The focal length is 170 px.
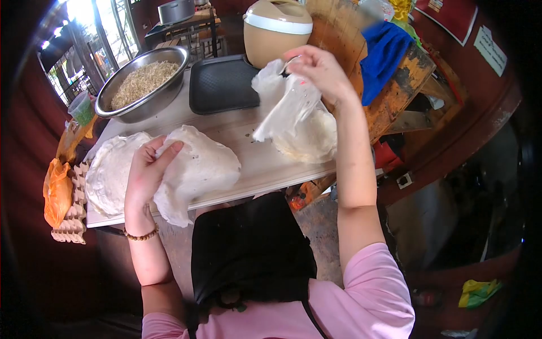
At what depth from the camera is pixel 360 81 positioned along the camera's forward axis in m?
0.361

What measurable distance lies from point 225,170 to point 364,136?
26.3cm

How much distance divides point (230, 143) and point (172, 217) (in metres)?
0.262

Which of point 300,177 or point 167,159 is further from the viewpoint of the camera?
point 300,177

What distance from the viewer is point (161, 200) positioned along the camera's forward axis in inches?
9.06

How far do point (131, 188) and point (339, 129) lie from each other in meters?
0.348

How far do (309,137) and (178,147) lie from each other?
1.144ft

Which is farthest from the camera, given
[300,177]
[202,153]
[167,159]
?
[300,177]

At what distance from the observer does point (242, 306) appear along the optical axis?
0.669 ft

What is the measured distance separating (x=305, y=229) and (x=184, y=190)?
967mm

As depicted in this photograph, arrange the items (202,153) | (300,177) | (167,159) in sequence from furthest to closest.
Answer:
(300,177), (202,153), (167,159)

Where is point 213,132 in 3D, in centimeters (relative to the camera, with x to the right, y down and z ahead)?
(-15.3, -10.4, 46.5)

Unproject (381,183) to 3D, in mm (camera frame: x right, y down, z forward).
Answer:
(830, 97, 1058)

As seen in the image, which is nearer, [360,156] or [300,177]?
[360,156]

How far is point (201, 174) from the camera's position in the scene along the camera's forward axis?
289 mm

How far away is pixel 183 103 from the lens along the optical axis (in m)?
0.483

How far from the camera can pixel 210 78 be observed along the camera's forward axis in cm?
56.0

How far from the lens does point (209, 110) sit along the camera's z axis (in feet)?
1.573

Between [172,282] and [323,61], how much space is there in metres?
0.516

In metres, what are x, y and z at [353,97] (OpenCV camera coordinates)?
(0.137, -0.116, 0.235)

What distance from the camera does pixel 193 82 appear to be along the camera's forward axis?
54.3 centimetres

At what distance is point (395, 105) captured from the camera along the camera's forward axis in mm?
281

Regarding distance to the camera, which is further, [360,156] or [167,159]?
[360,156]
